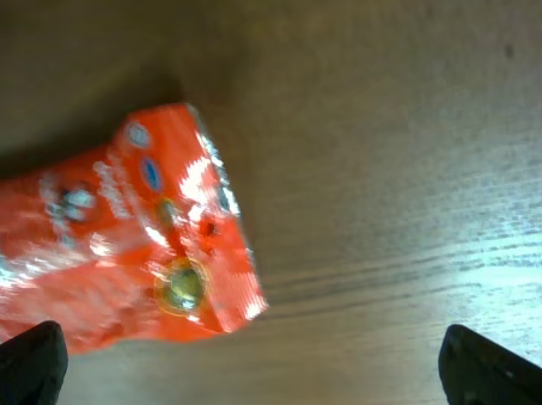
> For alignment with the orange Kleenex pack, is a left correction of the hand required?
Yep
> If the gripper moves 20 cm in the direction it points, is it still short of the orange Kleenex pack, or not?
Nope
